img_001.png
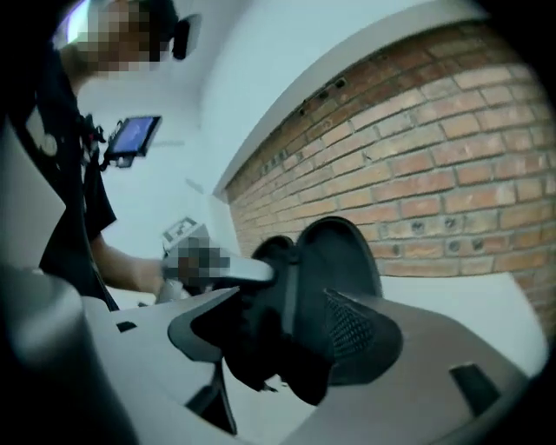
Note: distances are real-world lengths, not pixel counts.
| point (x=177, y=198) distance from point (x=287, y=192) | 119.1cm. |
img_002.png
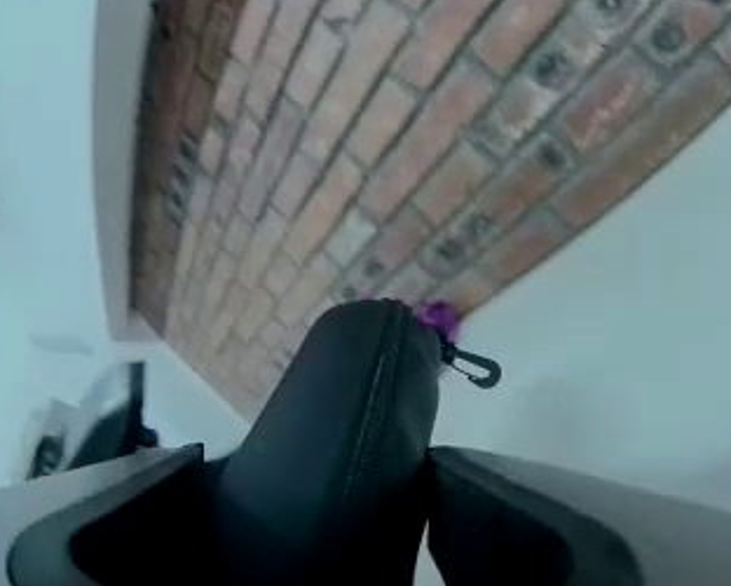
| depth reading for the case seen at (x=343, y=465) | 9.1cm. |
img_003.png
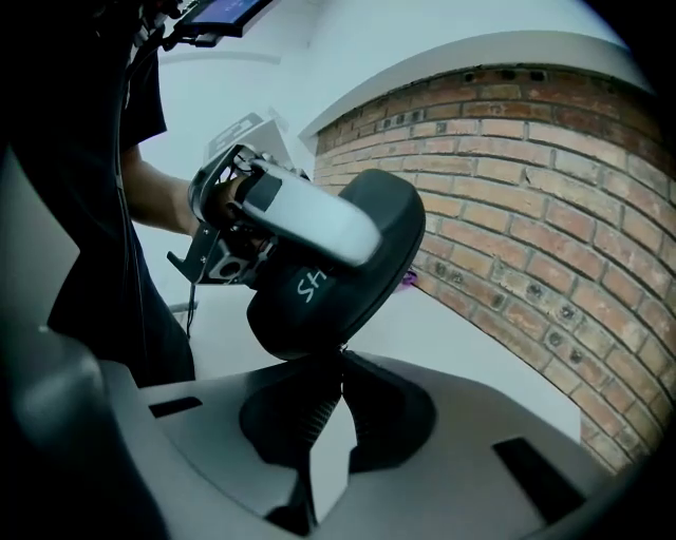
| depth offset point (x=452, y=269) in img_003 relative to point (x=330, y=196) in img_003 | 31.1cm. |
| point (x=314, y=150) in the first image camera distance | 46.3cm. |
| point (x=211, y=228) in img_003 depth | 11.4cm. |
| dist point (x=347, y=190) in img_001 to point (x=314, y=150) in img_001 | 20.5cm. |
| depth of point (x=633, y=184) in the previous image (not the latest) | 33.8cm. |
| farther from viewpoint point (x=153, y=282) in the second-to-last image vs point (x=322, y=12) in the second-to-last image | Point (x=153, y=282) in the second-to-last image. |
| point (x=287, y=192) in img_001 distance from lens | 62.3cm. |
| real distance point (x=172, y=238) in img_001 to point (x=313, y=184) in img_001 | 48.6cm. |
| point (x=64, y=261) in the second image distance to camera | 90.2cm. |
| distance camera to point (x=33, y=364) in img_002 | 100.8cm. |
